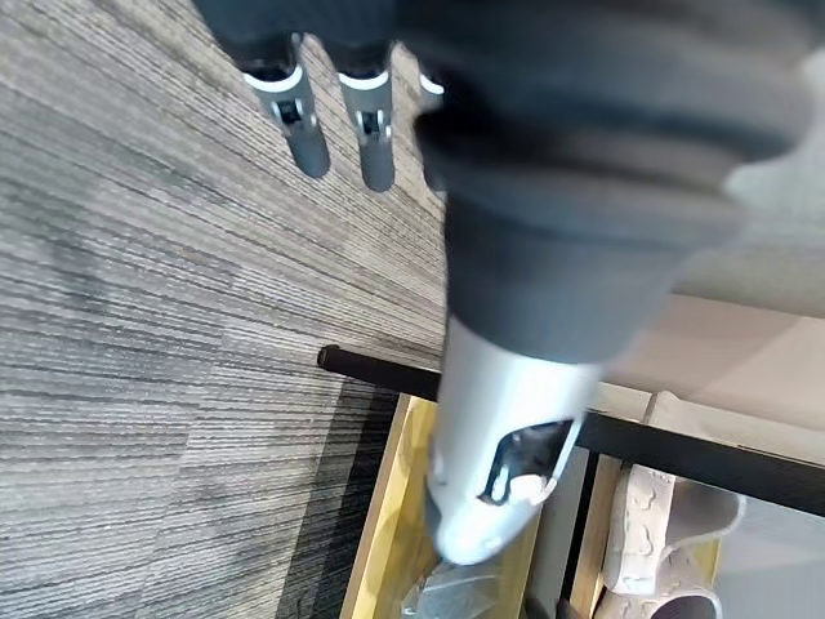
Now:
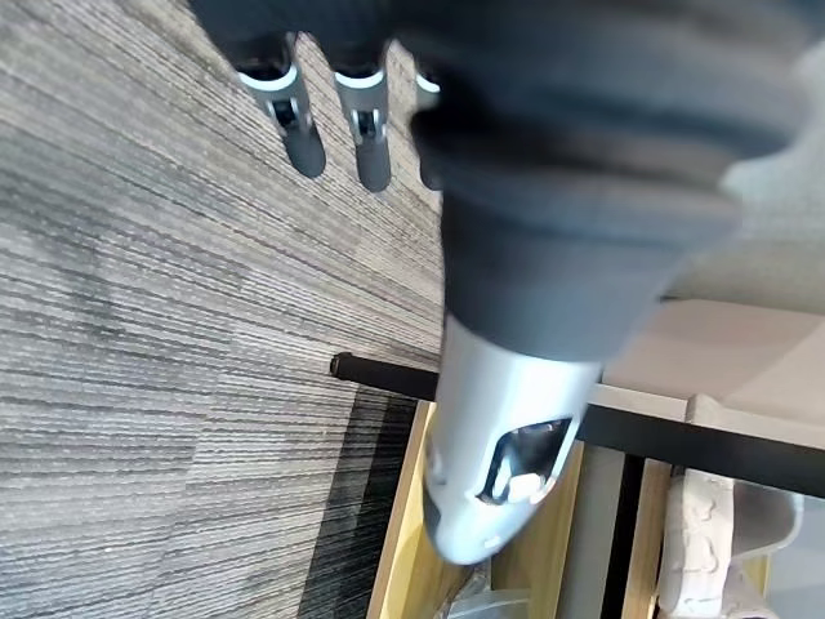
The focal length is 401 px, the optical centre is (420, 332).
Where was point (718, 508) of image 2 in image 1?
[658, 499]
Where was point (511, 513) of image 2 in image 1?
on the gripper
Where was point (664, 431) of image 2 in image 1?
[614, 430]
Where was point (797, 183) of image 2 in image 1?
[771, 190]
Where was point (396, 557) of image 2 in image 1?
[376, 535]
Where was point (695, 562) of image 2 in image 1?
[633, 546]
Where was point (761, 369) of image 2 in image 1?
[737, 362]
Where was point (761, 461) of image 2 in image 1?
[695, 460]
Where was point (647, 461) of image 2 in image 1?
[601, 456]
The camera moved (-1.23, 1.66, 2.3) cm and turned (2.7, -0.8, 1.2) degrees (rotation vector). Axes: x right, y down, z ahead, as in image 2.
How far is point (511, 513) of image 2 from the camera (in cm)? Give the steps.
Match in image 1: it moves with the camera, so can't triangulate
Depth ≈ 9.4 cm
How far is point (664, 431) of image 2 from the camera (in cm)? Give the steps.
Match in image 1: (614, 430)
Lens distortion: small
With the camera's turn undone = (614, 430) rotated by (-2.7, 0.8, -1.2) degrees = (626, 447)
Parallax in x = 626 − 664 = -38 px
Pixels from centre = 626 − 420 = 206 px
Depth = (focal length × move right − pixels from centre × move ahead) / parallax = (401 × (-1.23) − 206 × 2.3) / (-38) = (-493.23 − 473.8) / (-38) = -967.03 / (-38) = 25.4 cm
